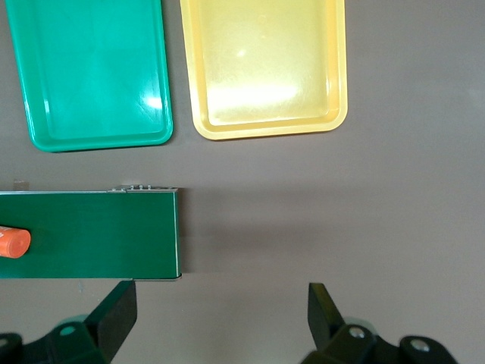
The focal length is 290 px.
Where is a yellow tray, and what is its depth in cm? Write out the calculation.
Location: (267, 66)
Edge pixels: (188, 70), (346, 65)
Apparent span = √((346 − 188)² + (70 − 65)²) = 158 px
Real span ≈ 26.7 cm
Distance = focal length × real span / apparent span = 290 × 26.7 / 158 = 49.0 cm
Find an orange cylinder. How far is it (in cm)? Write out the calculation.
Location: (14, 239)
Edge pixels: (12, 257), (16, 228)
Apparent span = √((16 − 12)² + (257 − 228)²) = 29 px
Real span ≈ 4.4 cm
Distance = focal length × real span / apparent span = 290 × 4.4 / 29 = 44.0 cm
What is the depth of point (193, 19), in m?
0.49
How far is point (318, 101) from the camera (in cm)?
52.3
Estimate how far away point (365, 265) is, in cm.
56.8
